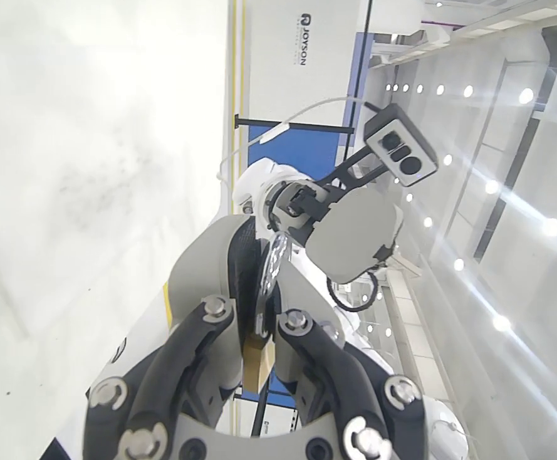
Which is nearer to us in this shot, the spot at pixel (494, 107) or the white panel located at (301, 26)?
the white panel located at (301, 26)
Camera distance of the spot at pixel (447, 48)?
8.49 metres
The spot at pixel (425, 66) and the white panel located at (301, 26): distance?
8.21 metres
